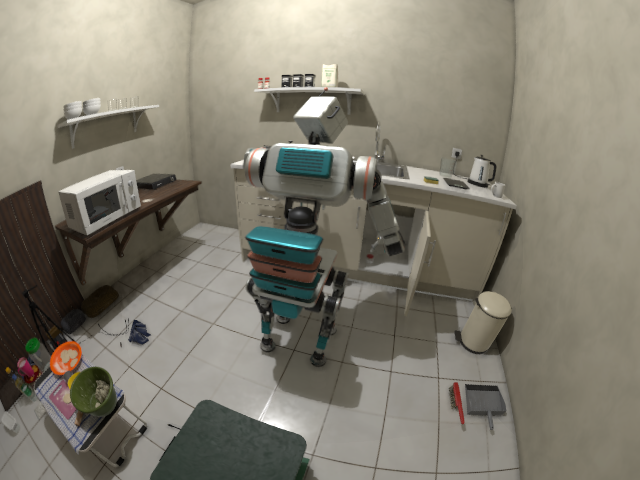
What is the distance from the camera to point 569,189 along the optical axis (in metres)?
0.901

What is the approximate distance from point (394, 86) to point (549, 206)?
1482 mm

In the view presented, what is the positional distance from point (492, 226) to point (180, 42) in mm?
3350

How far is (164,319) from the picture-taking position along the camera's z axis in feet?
5.183

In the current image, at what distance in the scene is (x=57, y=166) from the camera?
1.126 meters

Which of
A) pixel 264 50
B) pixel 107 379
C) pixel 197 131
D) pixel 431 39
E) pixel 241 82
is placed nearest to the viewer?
pixel 107 379

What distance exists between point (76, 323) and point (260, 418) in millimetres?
1603

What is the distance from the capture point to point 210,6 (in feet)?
5.759

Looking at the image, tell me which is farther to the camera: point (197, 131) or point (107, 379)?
point (197, 131)

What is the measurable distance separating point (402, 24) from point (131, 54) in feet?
7.658

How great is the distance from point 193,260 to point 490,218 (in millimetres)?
2539

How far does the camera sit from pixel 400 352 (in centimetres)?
147.6

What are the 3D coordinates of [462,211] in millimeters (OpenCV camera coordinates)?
(968, -194, 1570)

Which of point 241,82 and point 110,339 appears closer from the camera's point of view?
point 110,339

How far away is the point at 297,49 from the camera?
185.2cm

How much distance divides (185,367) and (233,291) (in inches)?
30.16

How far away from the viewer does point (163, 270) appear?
209.5cm

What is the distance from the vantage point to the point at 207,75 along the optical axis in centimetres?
214.6

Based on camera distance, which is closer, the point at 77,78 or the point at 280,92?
the point at 77,78

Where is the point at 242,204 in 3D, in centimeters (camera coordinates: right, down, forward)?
(-63.2, -28.9, 203.2)

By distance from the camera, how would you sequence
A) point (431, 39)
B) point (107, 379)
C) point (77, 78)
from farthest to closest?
point (431, 39), point (77, 78), point (107, 379)

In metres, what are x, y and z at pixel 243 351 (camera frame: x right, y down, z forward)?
(-0.469, 0.683, 1.439)

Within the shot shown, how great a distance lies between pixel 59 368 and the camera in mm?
745
